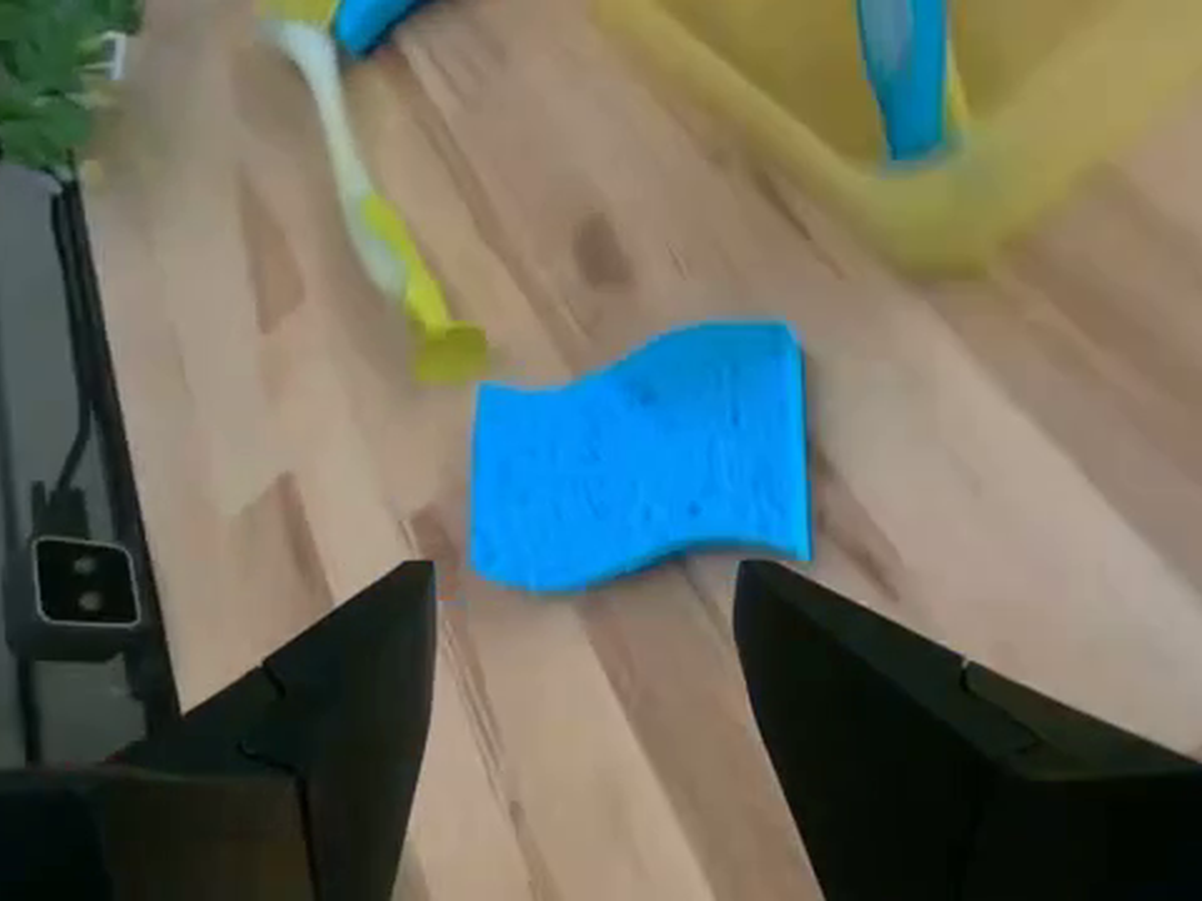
Query: Ignore everything else; how wide is the blue sponge? Use a full sentence.
Result: The estimated width of the blue sponge is 6 cm.
